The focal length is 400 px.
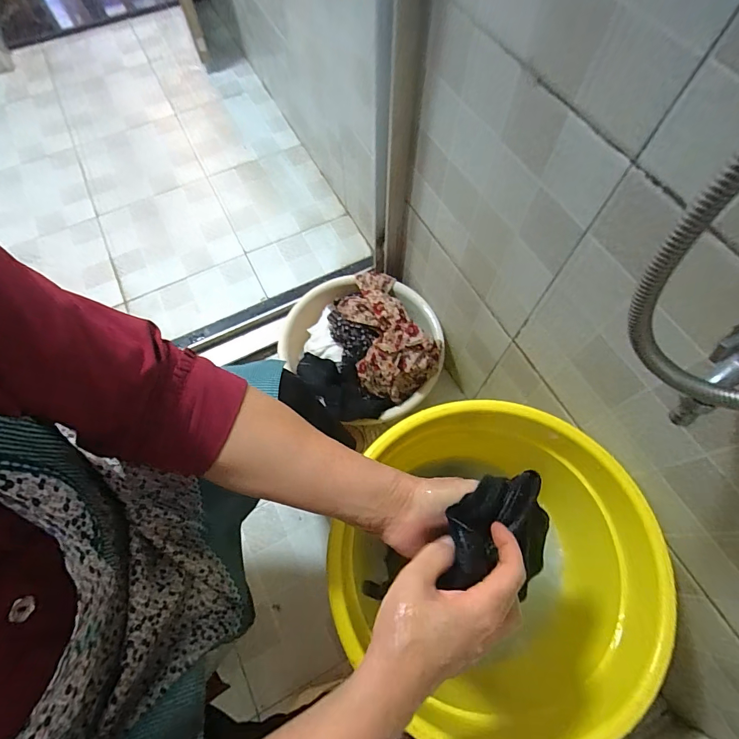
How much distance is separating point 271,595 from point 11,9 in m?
2.29

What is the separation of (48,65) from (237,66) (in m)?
0.74

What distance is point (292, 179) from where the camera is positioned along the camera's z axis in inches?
44.46

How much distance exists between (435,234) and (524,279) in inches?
8.09

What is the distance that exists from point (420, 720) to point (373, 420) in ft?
1.36

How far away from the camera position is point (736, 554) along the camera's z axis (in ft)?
1.31

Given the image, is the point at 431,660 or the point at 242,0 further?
the point at 242,0

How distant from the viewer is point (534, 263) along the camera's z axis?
0.48m

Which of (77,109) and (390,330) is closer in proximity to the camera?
(390,330)

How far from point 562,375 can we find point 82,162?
1446mm

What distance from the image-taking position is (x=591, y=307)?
1.415 ft

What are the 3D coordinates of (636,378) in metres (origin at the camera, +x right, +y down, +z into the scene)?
(0.278, 0.010, 0.416)

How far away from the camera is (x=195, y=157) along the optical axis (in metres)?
1.17

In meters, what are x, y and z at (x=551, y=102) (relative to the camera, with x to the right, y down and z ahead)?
(0.168, -0.246, 0.369)

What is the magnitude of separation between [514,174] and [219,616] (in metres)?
0.57

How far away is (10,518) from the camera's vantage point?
21.0 centimetres

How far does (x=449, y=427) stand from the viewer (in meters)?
0.56

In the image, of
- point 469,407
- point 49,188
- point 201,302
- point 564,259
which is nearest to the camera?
point 564,259

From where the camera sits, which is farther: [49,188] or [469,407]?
[49,188]

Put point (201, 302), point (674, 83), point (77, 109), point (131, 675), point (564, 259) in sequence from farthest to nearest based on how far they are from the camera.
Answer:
point (77, 109) > point (201, 302) > point (564, 259) > point (131, 675) > point (674, 83)

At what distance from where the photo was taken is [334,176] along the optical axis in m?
1.08

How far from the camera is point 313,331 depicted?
0.81 m

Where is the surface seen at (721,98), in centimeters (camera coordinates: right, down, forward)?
(23.4, -18.0, 26.6)
